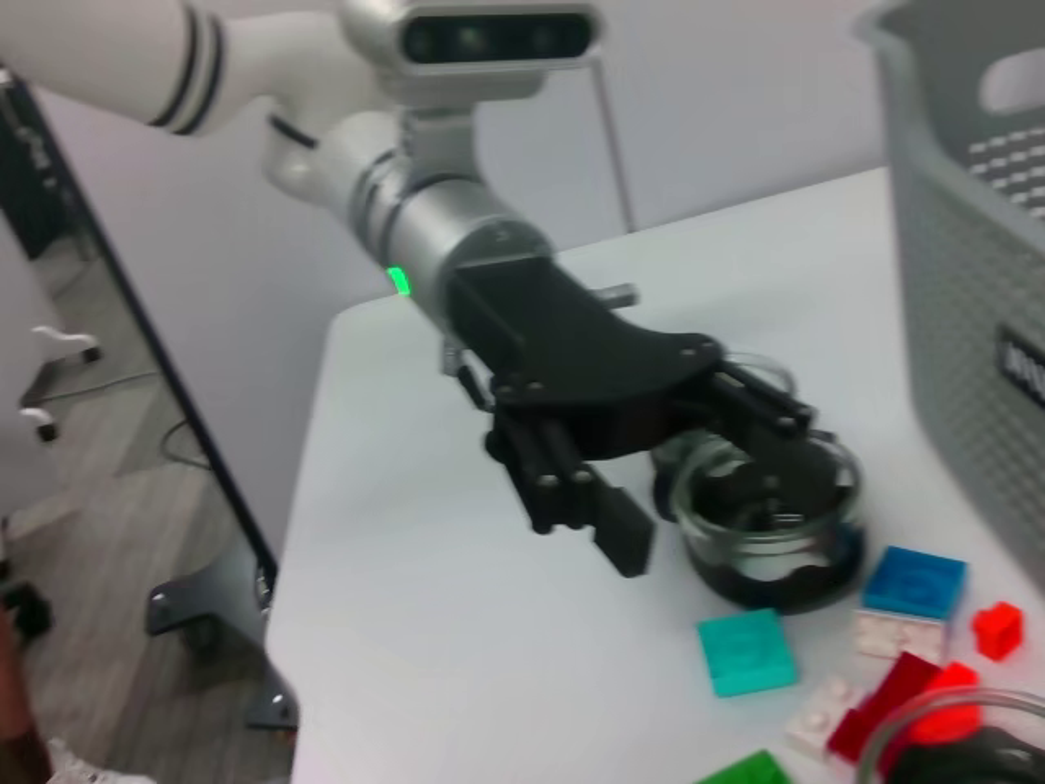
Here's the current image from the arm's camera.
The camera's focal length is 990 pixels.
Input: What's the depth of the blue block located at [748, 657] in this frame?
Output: About 38.3 cm
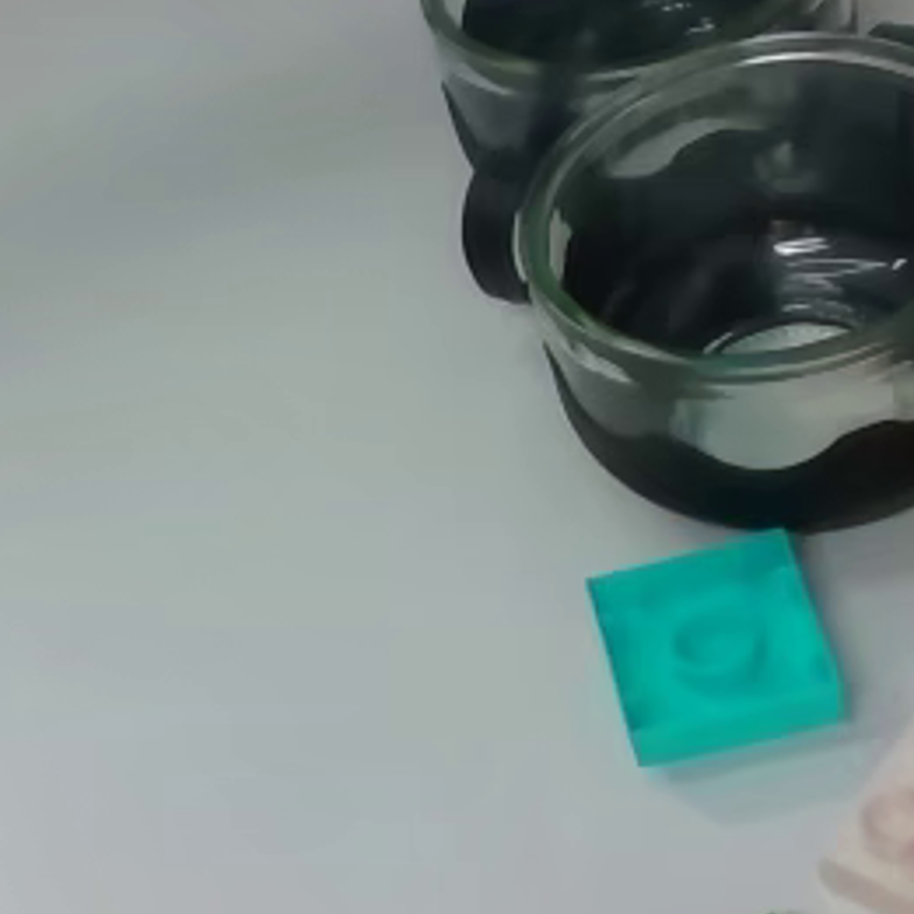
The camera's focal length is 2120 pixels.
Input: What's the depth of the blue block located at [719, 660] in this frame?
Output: About 32.3 cm
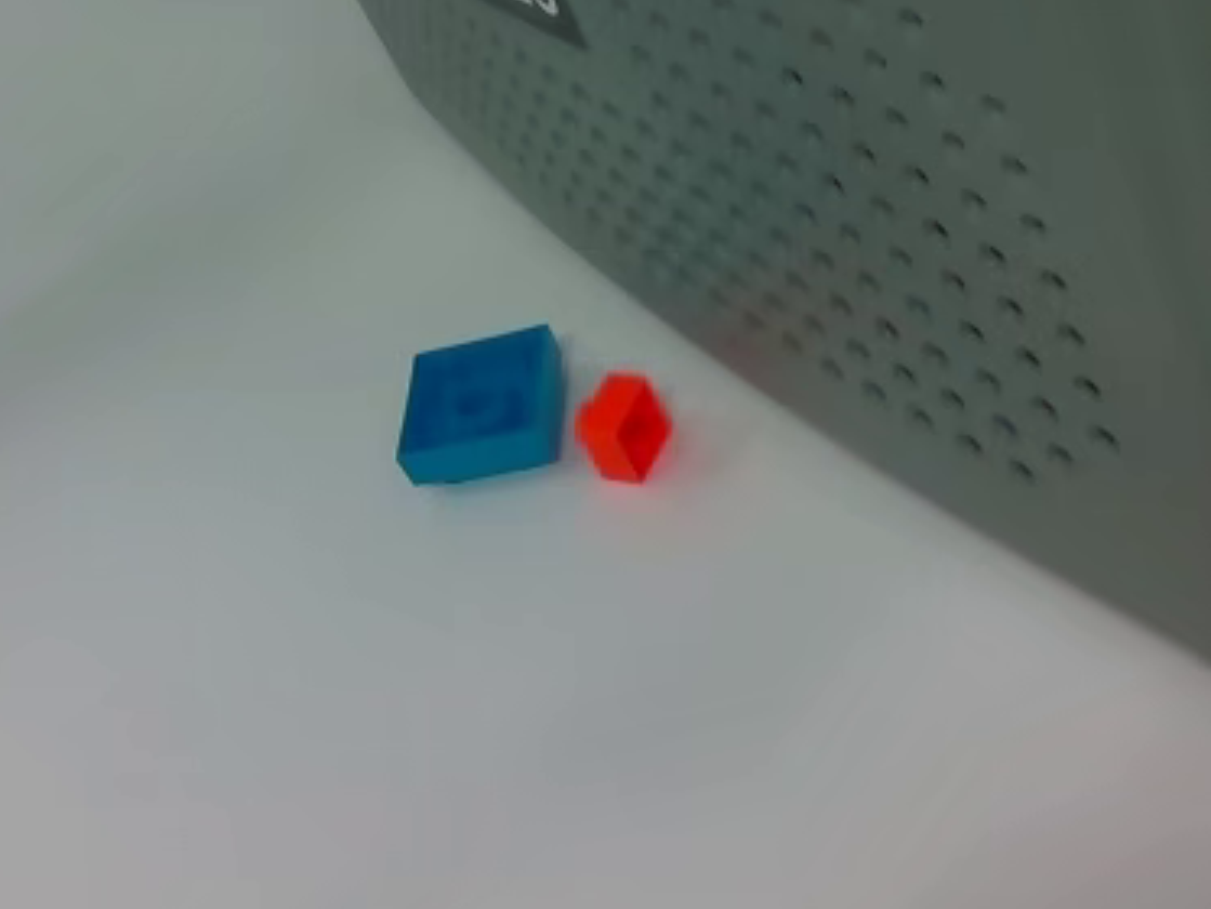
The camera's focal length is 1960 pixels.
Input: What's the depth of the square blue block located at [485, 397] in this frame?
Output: About 41.0 cm
